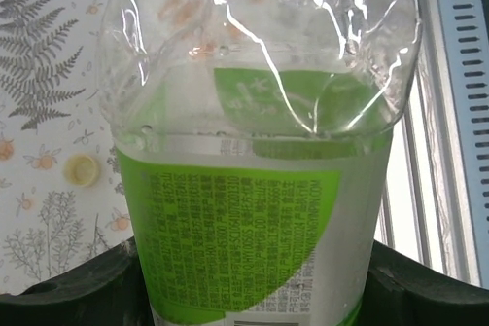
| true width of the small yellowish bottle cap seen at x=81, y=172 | 3 cm |
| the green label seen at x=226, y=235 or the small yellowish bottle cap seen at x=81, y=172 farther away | the small yellowish bottle cap |
